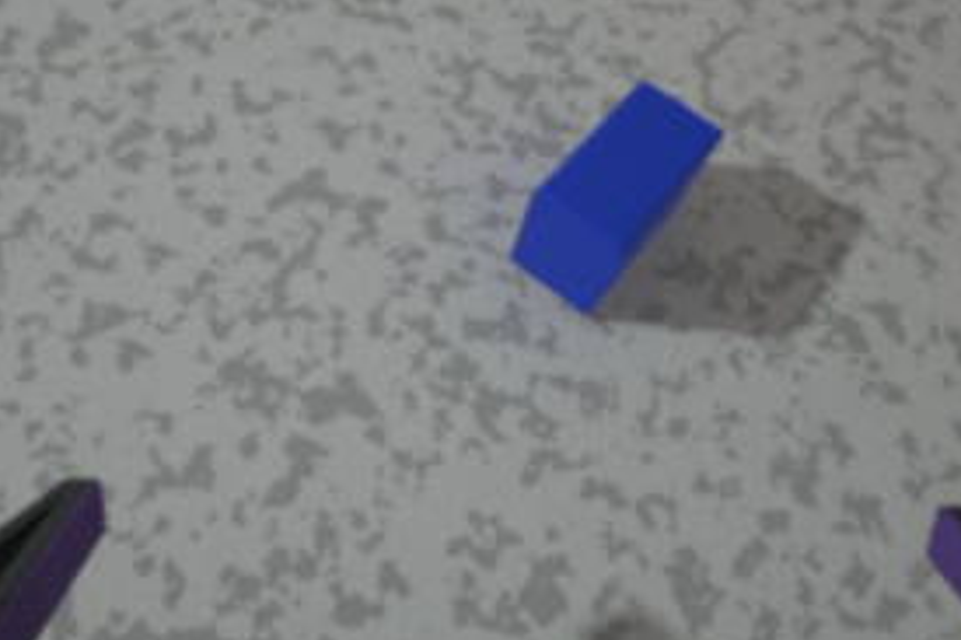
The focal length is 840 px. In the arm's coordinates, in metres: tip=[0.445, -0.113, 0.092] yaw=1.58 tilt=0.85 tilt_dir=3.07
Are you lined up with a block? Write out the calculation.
Block: at (613, 194)
Where the gripper would land if it went straight down: (461, 584)
Gap right in the image ≈ 0.026 m
Gap up in the image ≈ 0.073 m
Image right, in the arm's axes = (cos(yaw), sin(yaw)) = (cos(1.58), sin(1.58)) = (-0.009, 1.000)
Image up, in the arm's axes = (-sin(yaw), cos(yaw)) = (-1.000, -0.009)
Move = gap right × image right + gap up × image up = 0.026 × (-0.009, 1.000) + 0.073 × (-1.000, -0.009) = (-0.073, 0.025) m
New position = tip + move = (0.445, -0.113) + (-0.073, 0.025) = (0.372, -0.088) m
Distance to move = √((-0.073)² + 0.025²) = 0.077 m
Lined up (within 0.02 m)? 0.077 ≥ 0.02, so no
